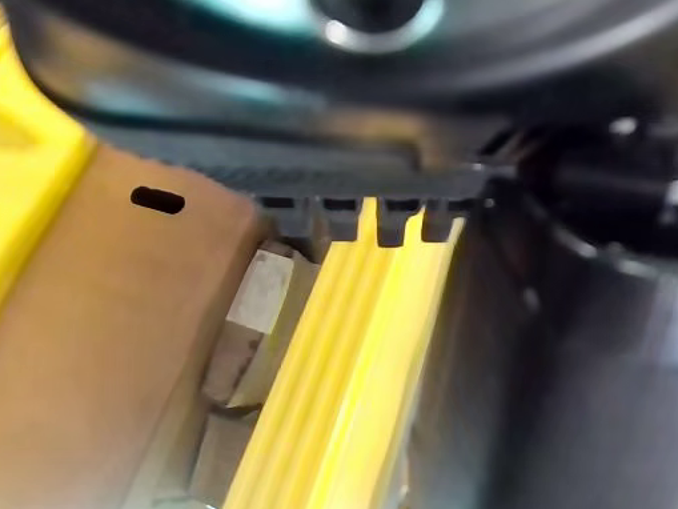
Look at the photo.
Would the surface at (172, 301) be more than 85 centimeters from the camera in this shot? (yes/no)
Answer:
no
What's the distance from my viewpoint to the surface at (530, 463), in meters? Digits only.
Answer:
0.048
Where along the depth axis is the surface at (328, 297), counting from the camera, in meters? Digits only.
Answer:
0.238
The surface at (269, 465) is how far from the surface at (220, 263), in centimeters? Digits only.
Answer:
30.5
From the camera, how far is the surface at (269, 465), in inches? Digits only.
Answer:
8.4
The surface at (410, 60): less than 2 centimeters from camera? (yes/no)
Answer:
no
